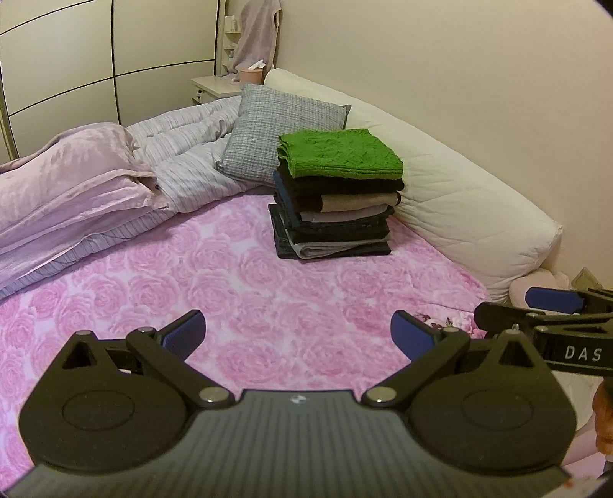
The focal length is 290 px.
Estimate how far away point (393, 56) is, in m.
0.89
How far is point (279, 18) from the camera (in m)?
1.27
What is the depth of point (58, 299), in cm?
56.9
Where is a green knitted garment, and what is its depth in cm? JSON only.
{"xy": [356, 154], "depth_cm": 66.7}
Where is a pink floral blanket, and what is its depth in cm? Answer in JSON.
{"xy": [286, 324], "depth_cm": 63.5}
